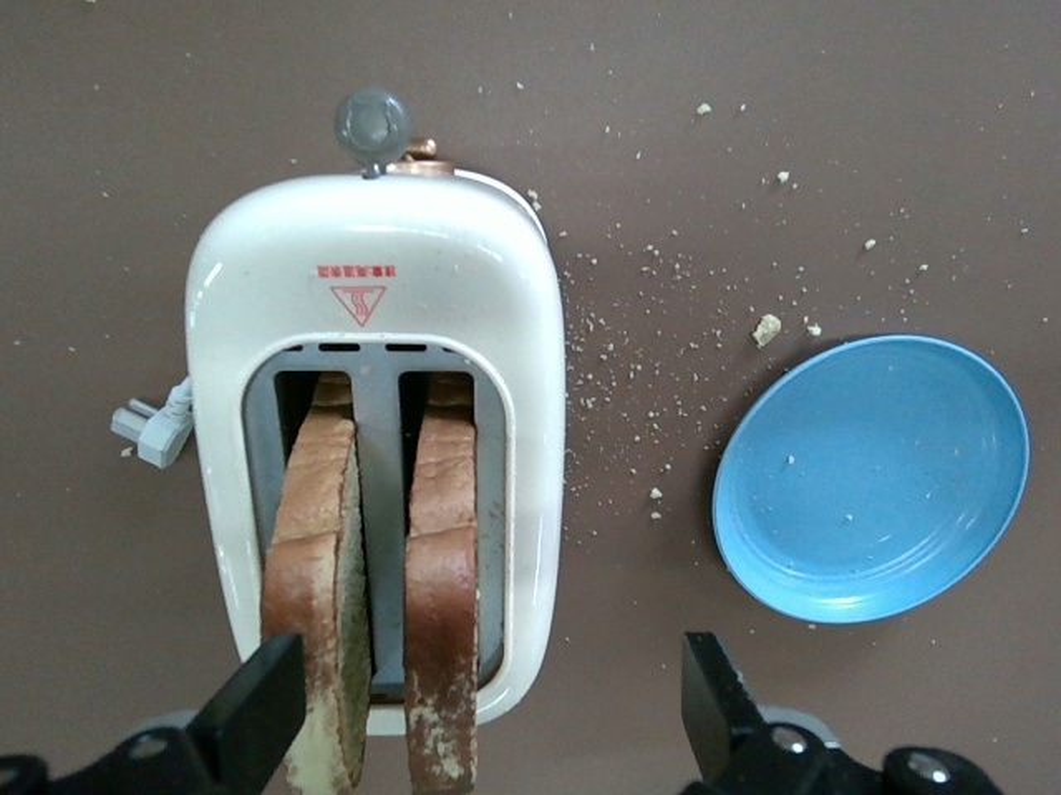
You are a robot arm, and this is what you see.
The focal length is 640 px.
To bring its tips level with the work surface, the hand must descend 23.2 cm.
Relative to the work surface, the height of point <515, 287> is 16.0 cm.
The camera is 36.6 cm above the work surface.
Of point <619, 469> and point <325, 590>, point <325, 590> is higher.
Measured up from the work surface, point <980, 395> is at 1.7 cm.
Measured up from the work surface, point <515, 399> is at 16.1 cm.
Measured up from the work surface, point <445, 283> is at 16.2 cm.
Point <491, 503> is 15.7 cm above the work surface.
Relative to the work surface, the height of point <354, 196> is 15.7 cm.
